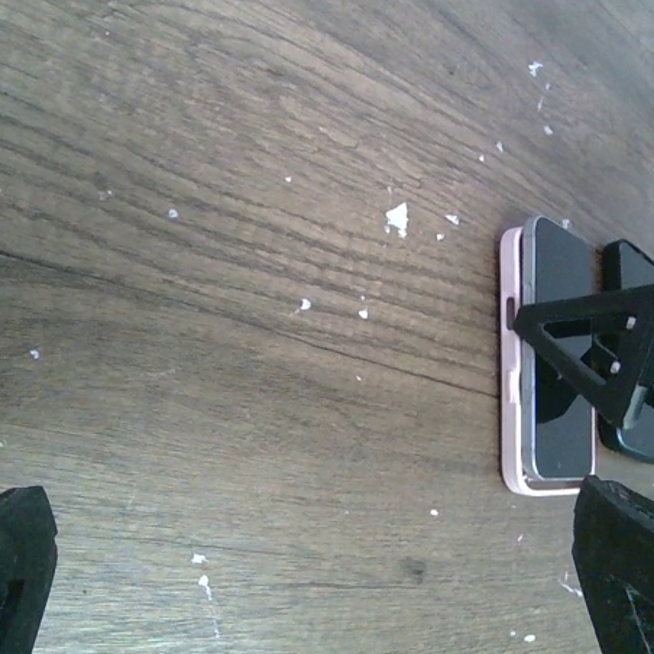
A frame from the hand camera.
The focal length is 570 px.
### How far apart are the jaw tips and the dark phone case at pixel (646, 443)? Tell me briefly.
36.5 centimeters away.

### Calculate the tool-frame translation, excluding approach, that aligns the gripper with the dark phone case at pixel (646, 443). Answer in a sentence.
Move 22.5 centimeters to the right and 16.7 centimeters down.

